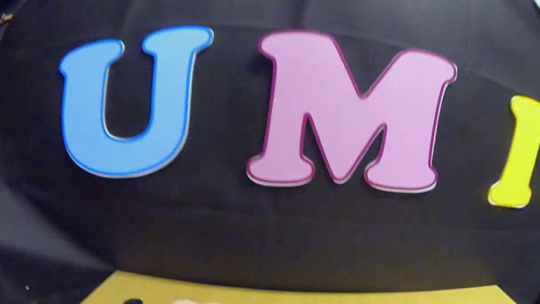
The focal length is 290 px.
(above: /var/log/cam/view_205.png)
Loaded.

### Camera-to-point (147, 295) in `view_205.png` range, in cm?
~57.0 centimetres.

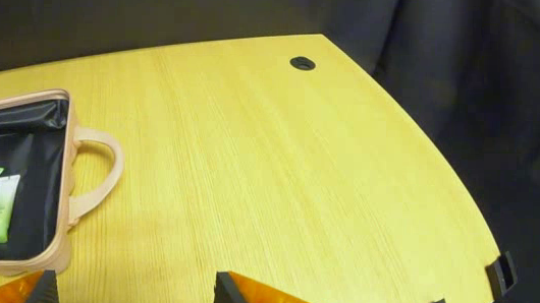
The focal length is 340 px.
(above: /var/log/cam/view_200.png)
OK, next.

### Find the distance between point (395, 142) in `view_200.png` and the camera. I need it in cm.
~56.8 centimetres.

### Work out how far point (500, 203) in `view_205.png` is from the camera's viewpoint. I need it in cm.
~46.2 centimetres.

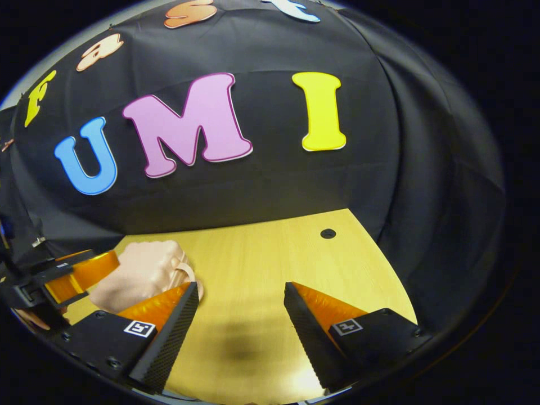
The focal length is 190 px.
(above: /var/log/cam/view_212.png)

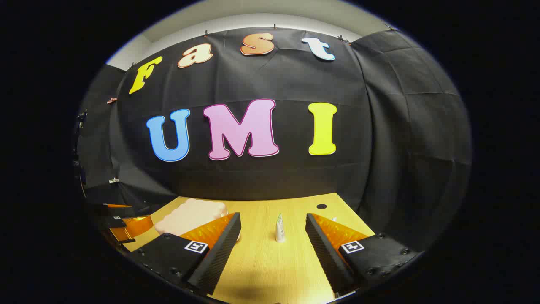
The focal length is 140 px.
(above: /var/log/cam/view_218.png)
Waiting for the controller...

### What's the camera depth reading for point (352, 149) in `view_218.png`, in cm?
~68.2 centimetres.

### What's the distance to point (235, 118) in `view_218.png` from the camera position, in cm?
~59.9 centimetres.

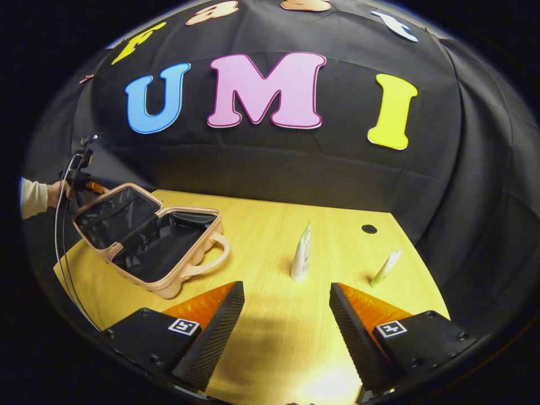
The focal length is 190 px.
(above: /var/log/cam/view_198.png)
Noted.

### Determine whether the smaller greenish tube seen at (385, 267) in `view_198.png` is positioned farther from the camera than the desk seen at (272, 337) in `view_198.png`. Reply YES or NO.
YES.

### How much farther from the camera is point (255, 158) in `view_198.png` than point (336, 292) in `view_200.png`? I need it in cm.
23.1 centimetres.

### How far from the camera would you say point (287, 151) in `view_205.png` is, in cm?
~48.4 centimetres.

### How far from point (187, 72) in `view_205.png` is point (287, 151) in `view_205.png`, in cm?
~24.1 centimetres.

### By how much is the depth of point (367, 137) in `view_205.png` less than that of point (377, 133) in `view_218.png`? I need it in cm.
16.8 centimetres.

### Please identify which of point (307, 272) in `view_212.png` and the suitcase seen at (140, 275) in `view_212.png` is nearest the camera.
The suitcase seen at (140, 275) in `view_212.png`.

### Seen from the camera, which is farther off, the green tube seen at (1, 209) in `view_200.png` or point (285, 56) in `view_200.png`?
Point (285, 56) in `view_200.png`.

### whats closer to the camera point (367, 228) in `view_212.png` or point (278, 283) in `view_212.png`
Point (278, 283) in `view_212.png`.

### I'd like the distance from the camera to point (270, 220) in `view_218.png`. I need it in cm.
~56.8 centimetres.

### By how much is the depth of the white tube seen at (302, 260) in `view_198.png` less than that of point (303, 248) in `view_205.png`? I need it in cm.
20.3 centimetres.

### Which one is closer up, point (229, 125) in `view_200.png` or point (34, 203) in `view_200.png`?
Point (34, 203) in `view_200.png`.

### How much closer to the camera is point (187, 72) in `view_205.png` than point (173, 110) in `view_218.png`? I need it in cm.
9.2 centimetres.

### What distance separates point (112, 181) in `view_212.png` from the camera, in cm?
~46.7 centimetres.

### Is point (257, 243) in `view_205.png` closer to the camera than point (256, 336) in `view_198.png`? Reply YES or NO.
NO.

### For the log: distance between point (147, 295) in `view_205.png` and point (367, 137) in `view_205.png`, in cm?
~64.2 centimetres.

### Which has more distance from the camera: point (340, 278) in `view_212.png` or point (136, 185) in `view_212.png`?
Point (136, 185) in `view_212.png`.

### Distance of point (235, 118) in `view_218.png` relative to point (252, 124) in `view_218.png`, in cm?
~8.4 centimetres.

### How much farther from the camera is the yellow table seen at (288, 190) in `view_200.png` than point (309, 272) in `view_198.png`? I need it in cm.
7.4 centimetres.

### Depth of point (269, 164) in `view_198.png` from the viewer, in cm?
~59.0 centimetres.

